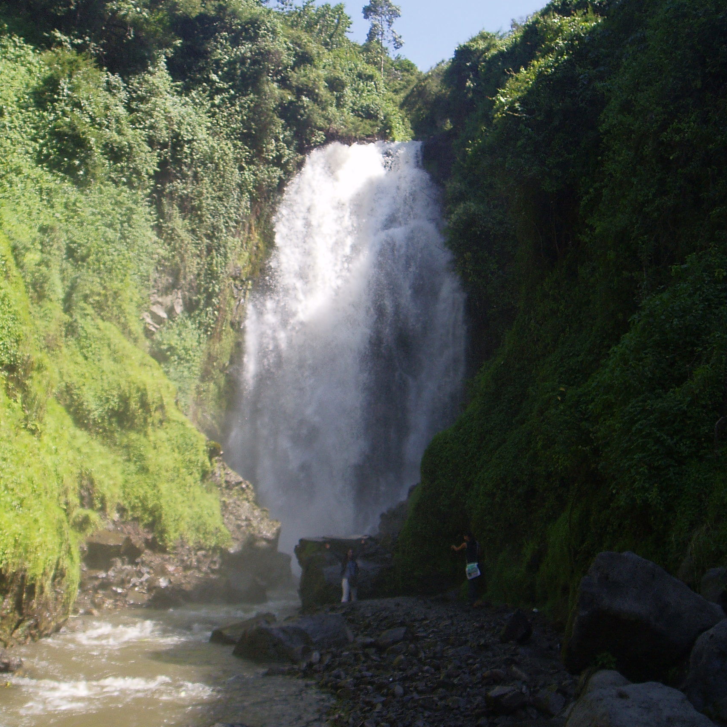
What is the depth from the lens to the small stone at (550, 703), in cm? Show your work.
Edge pixels: (533, 697), (562, 710)
Real size across the line of sight ≈ 29.6 cm
Size in pixels = √((562 − 533)² + (710 − 697)²) = 32 px
Focal length ≈ 660 px
Depth = focal length × real size ÷ size in pixels = 660 × 29.6 ÷ 32 = 610.5 cm
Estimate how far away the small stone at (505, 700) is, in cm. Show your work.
Edge pixels: (485, 700), (527, 700)
Real size across the line of sight ≈ 40.2 cm
Size in pixels = 527 − 485 = 42 px
Depth = focal length × real size ÷ size in pixels = 660 × 40.2 ÷ 42 = 631.7 cm
